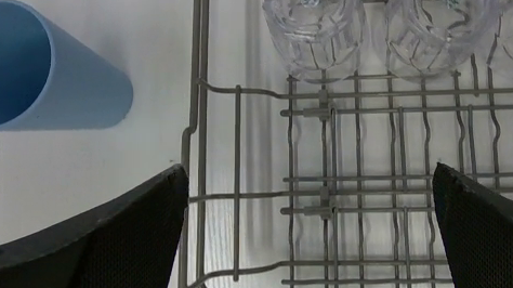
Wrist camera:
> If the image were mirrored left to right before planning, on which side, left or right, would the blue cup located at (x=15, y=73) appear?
Right.
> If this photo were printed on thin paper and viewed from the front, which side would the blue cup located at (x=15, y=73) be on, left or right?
Left.
